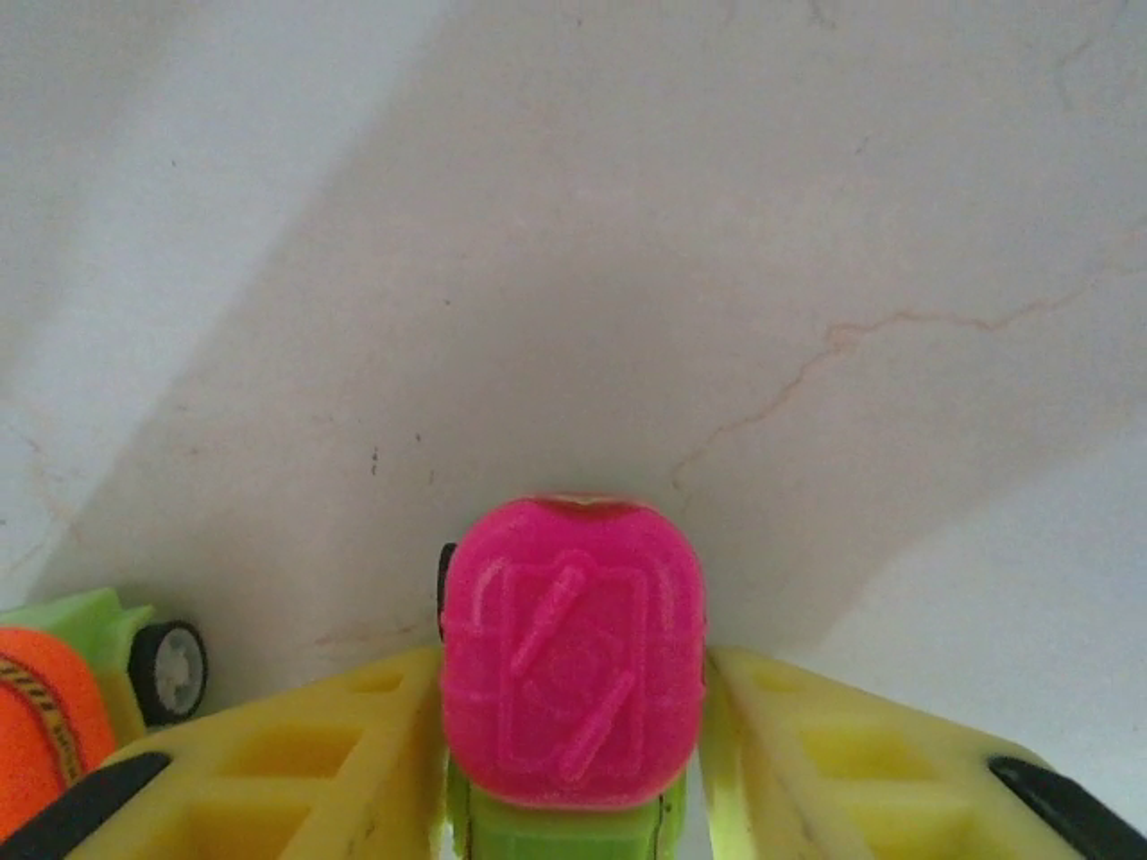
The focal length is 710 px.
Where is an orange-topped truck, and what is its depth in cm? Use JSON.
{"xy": [45, 717], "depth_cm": 6.7}
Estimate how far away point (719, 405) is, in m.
0.094
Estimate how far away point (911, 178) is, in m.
0.091
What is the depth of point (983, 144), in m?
0.091
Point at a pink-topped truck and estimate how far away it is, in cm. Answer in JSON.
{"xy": [570, 670], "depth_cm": 7.1}
